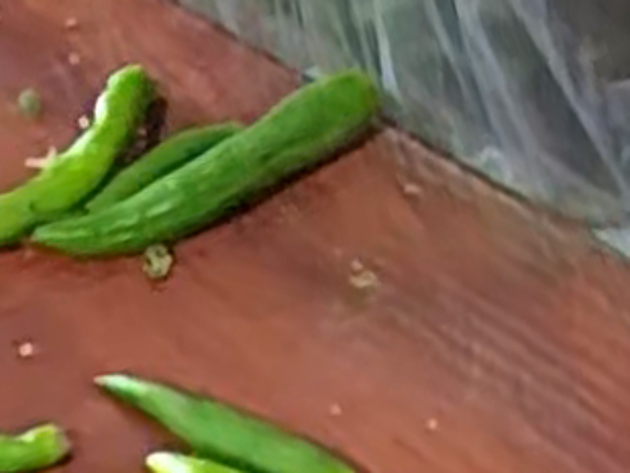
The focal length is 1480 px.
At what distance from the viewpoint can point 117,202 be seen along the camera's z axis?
55.2 cm

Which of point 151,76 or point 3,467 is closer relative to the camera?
point 3,467

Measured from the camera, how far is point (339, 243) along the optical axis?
0.54 meters

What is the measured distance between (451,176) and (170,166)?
0.11 metres

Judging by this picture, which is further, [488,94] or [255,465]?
[488,94]

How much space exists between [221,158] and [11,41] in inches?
5.55

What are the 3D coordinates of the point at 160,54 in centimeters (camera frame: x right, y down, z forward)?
(-6.5, -7.6, 62.1)

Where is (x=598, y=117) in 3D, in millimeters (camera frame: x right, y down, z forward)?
(90, -38, 469)

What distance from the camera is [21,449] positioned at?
0.49 metres

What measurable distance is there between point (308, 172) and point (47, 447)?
14.6cm

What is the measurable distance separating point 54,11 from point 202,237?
152mm

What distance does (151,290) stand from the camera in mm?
540

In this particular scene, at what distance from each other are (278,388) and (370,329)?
1.53 inches

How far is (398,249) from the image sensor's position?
0.54 m

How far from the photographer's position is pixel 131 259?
1.794 ft

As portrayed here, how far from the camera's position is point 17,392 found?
525mm

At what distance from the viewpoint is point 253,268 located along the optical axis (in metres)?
0.54

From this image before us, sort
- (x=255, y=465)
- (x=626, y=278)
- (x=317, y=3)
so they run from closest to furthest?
1. (x=255, y=465)
2. (x=626, y=278)
3. (x=317, y=3)

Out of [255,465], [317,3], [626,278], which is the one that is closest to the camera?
[255,465]

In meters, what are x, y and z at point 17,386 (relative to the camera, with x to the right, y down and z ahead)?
(-0.105, 0.053, 0.526)

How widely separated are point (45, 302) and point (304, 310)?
0.10 metres

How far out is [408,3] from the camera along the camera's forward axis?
1.788 feet

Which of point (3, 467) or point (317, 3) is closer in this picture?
point (3, 467)
